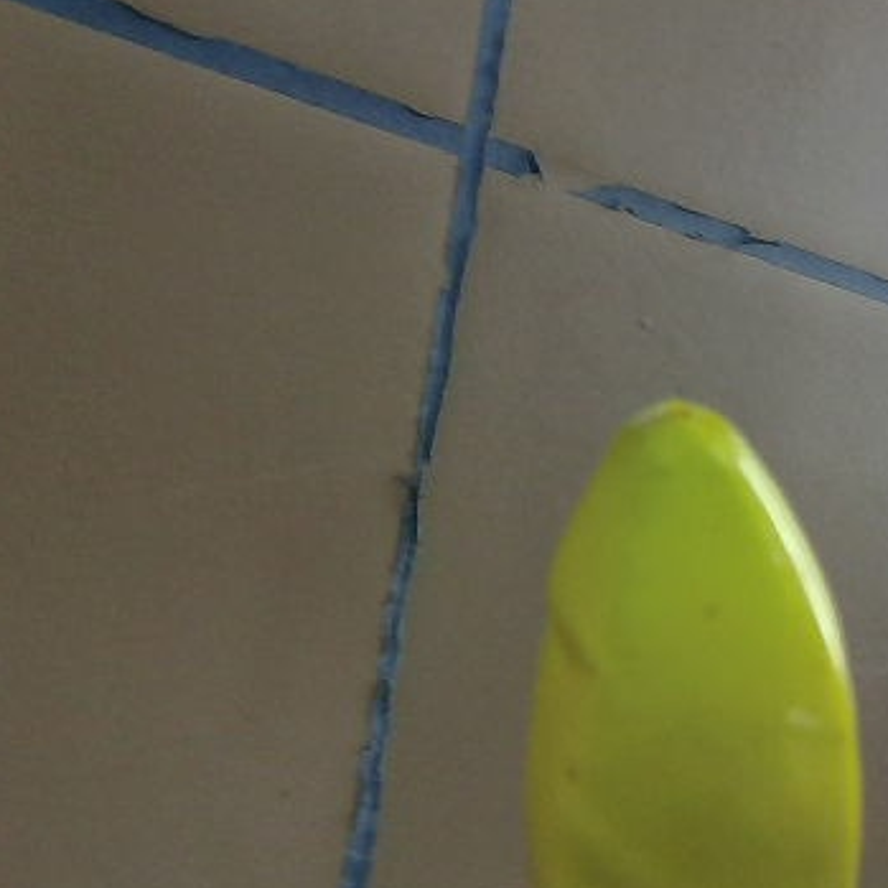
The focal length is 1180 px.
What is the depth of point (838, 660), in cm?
14.8
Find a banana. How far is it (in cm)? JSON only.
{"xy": [695, 764], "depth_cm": 13.7}
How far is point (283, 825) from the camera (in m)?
0.348
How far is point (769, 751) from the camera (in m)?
0.137
